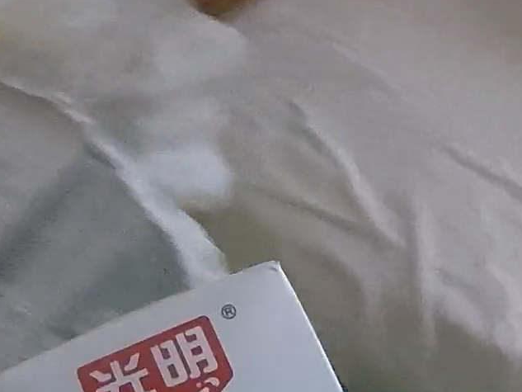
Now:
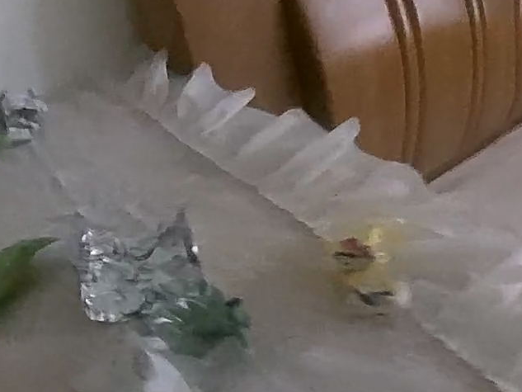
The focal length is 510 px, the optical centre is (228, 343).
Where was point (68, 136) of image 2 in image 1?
out of view
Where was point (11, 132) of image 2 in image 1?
out of view
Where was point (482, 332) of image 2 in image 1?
[44, 62]
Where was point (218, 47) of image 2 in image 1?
out of view
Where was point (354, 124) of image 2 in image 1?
out of view
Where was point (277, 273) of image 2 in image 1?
out of view
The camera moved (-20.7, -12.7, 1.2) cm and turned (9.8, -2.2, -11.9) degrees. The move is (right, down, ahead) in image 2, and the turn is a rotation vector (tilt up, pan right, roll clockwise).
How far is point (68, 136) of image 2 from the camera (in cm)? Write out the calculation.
Match in image 1: out of view, so can't triangulate
Estimated depth ≈ 45.9 cm
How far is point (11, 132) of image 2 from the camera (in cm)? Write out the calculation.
Match in image 1: out of view, so can't triangulate
Estimated depth ≈ 44.9 cm
